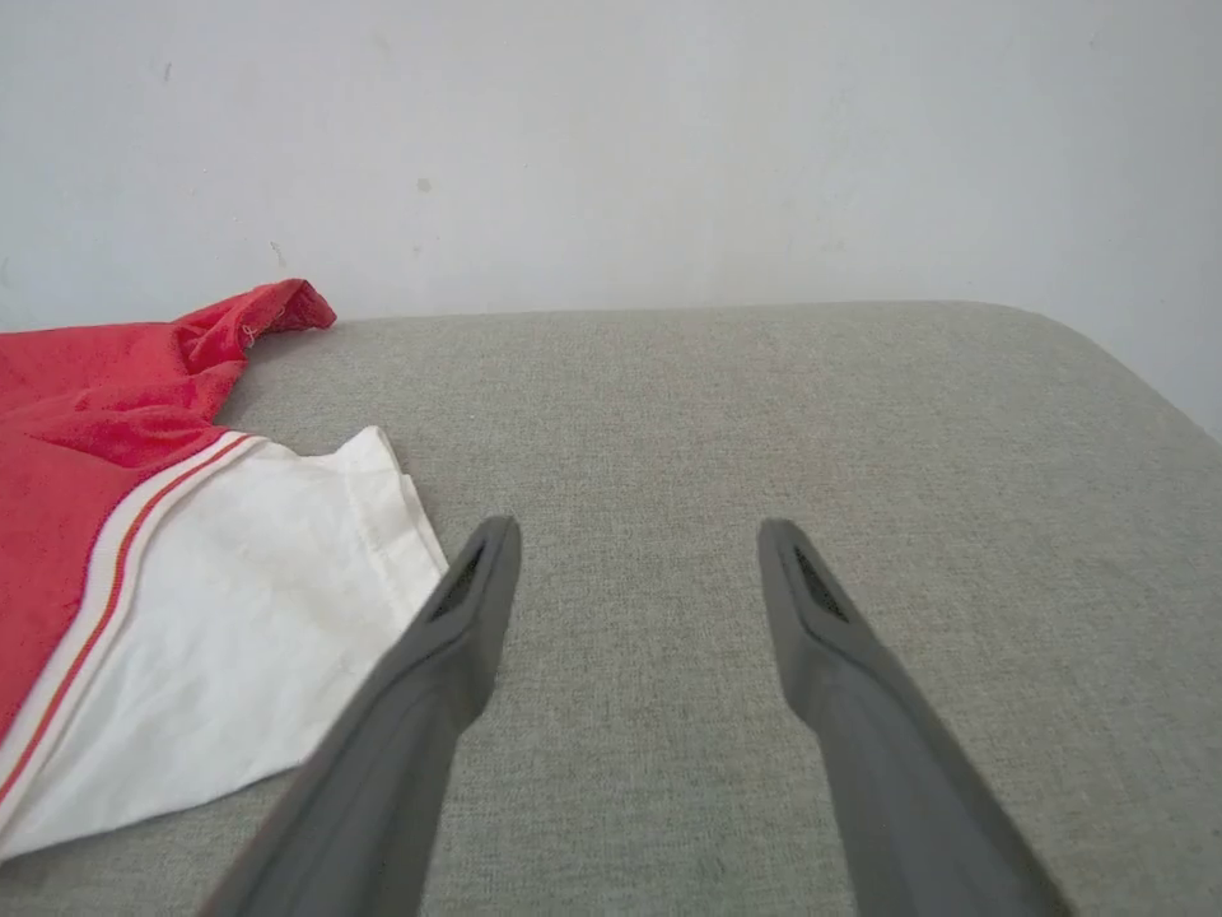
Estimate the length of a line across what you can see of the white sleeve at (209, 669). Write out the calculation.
True size ≈ 16.2 cm
Opposite edges: (81, 837), (387, 439)
Apparent size = sqrt((387 - 81)^2 + (837 - 439)^2) = 502 px
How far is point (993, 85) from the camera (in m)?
0.415
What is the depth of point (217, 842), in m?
0.152
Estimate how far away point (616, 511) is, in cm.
24.7
